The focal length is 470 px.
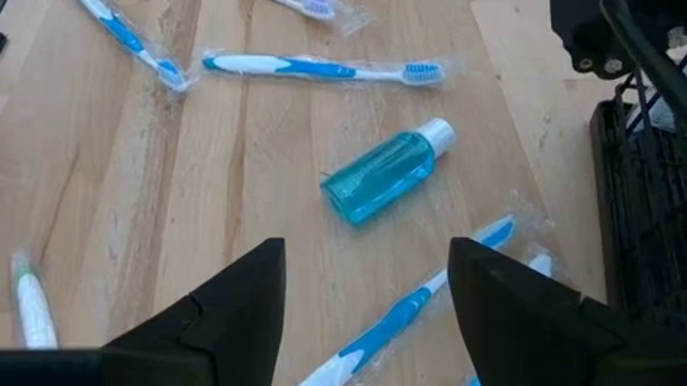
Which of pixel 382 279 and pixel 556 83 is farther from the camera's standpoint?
pixel 556 83

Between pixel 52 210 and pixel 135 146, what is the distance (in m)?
0.07

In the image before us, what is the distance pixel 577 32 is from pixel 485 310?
0.12 metres

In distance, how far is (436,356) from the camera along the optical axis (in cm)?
24.4

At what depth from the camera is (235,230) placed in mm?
281

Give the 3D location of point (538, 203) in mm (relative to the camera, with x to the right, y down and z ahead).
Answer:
(120, 6, 293)

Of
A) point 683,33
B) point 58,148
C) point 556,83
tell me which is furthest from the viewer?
point 556,83

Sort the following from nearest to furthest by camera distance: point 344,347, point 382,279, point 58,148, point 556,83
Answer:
point 344,347 → point 382,279 → point 58,148 → point 556,83

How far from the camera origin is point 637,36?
0.14 metres

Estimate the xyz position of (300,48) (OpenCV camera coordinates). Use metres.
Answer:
(-0.035, -0.116, 0.367)

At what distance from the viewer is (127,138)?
12.56 inches

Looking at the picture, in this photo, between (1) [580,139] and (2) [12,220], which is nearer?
(2) [12,220]

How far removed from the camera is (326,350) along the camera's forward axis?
0.24 m

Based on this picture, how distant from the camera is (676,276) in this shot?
0.796 feet

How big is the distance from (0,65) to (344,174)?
0.30 metres

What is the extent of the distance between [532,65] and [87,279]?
0.34 m

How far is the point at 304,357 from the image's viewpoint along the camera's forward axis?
0.796ft

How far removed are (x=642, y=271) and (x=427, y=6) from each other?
261 mm

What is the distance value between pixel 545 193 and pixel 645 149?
61 millimetres

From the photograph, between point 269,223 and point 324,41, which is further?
point 324,41

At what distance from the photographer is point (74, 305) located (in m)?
0.26

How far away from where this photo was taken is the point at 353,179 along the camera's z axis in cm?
28.0

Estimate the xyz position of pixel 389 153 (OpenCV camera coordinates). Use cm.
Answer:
(2.8, -2.4, 29.0)
